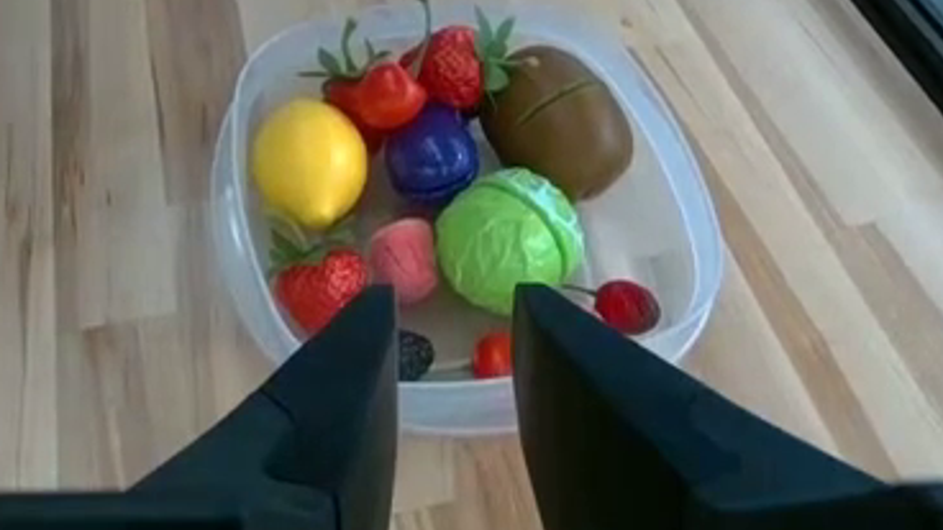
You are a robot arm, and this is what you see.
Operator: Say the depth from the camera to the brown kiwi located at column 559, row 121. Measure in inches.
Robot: 12.2 in
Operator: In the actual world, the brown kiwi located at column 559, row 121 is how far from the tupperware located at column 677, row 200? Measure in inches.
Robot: 3.2 in
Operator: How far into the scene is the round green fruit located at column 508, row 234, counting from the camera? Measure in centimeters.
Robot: 28.9 cm
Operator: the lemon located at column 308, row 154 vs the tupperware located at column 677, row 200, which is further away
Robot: the tupperware
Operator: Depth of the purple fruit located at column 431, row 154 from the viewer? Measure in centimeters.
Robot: 31.2 cm
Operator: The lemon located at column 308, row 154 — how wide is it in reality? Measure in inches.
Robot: 1.9 in
